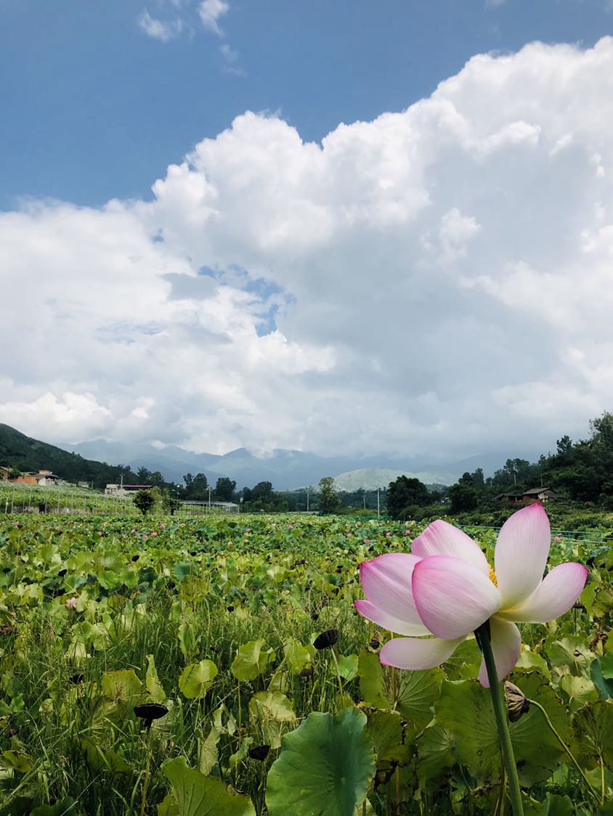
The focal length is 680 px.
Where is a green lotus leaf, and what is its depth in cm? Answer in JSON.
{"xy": [483, 730], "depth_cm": 84.1}
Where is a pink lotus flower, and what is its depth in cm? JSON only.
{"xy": [466, 592], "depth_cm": 62.0}
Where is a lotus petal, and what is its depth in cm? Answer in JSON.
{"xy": [521, 554], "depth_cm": 66.4}
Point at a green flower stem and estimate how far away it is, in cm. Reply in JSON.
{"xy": [565, 748], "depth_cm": 78.1}
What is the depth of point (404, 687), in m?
0.913
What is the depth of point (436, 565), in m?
0.617
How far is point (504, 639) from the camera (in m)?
0.688
